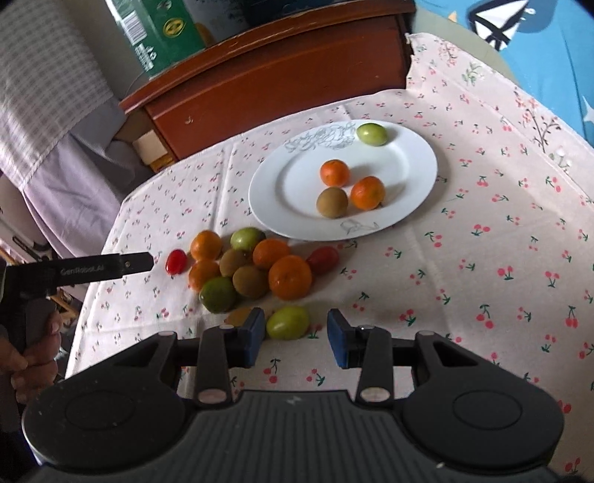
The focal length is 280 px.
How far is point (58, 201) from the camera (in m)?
0.50
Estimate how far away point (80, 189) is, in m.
0.51
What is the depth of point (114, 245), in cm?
38.3
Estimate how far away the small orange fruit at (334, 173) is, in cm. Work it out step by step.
Real span ≈ 3.0 cm
Edge pixels: (319, 173), (349, 173)
Apparent span = 349 - 319 = 30 px
Depth = focal length * real span / apparent span = 280 * 3.0 / 30 = 28.0 cm
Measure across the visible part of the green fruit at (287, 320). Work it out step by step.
Real span ≈ 2.4 cm
Edge pixels: (287, 306), (287, 339)
Apparent span = 339 - 306 = 33 px
